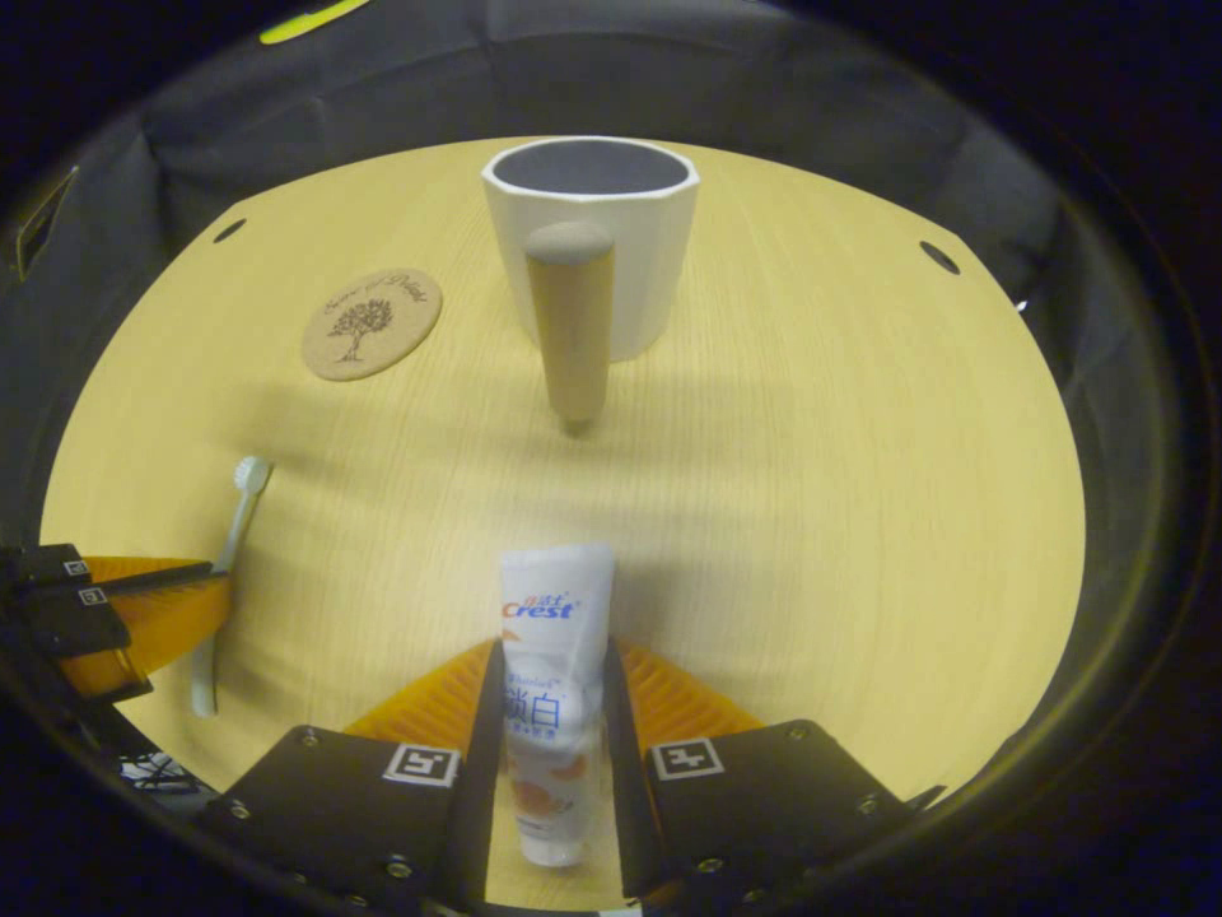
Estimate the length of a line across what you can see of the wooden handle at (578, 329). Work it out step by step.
Actual size ≈ 2.0 cm
Endpoints: (536, 329), (610, 329)
Size in the image = 610 - 536 = 74 px
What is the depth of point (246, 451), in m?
0.186
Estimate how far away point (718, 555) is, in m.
0.145
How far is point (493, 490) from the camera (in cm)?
16.5
